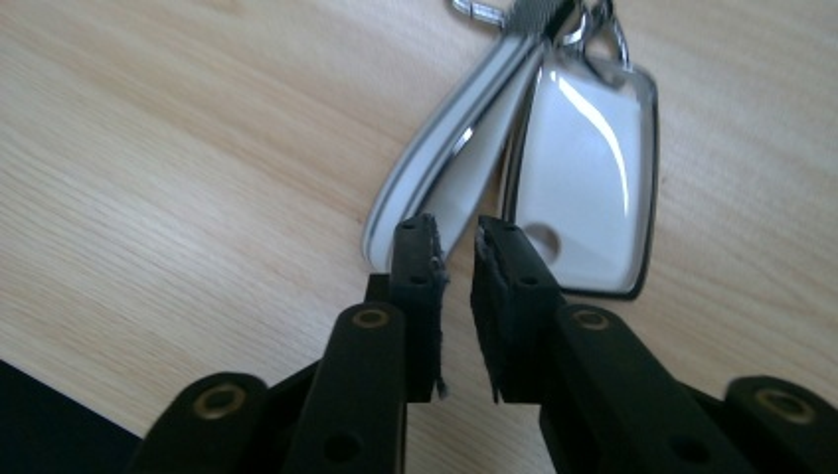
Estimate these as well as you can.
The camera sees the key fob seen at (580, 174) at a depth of 13 cm.
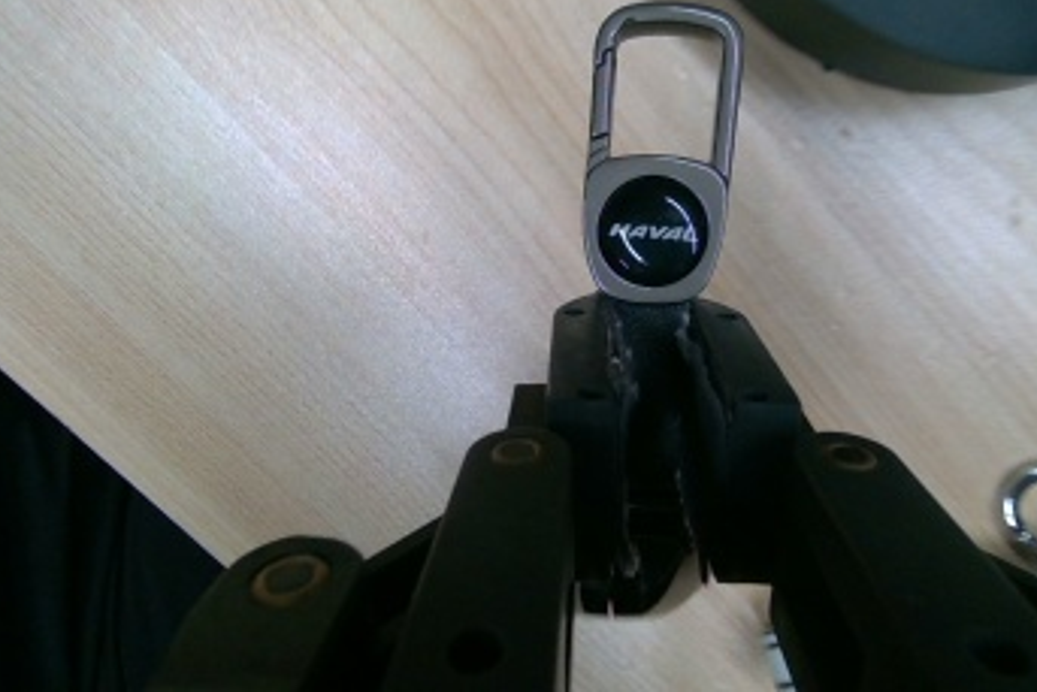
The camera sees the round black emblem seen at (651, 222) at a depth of 8 cm.
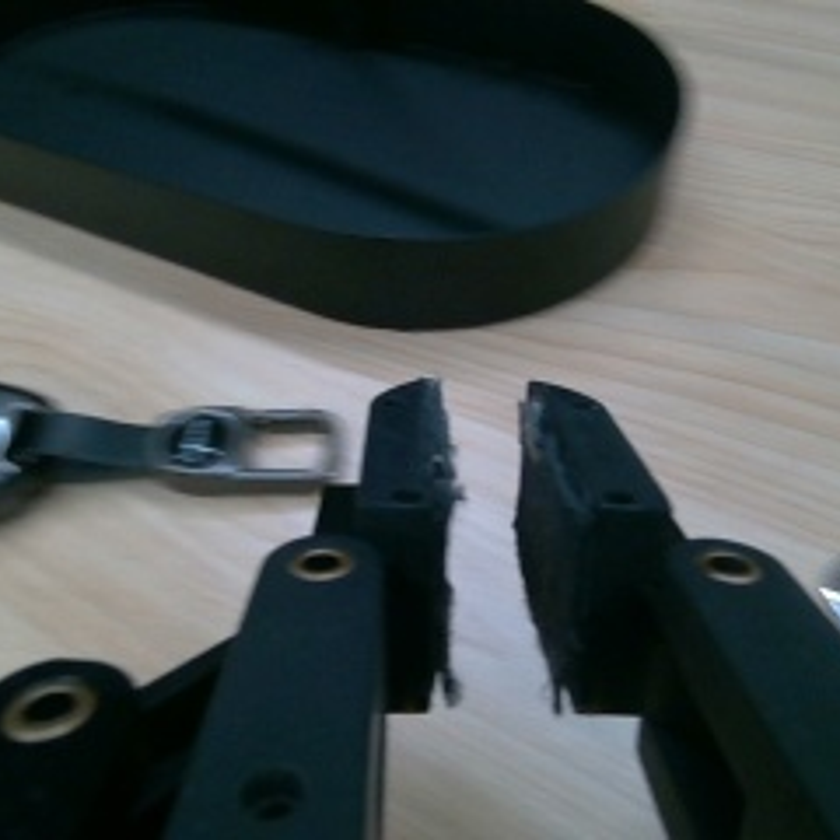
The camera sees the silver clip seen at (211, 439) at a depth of 17 cm.
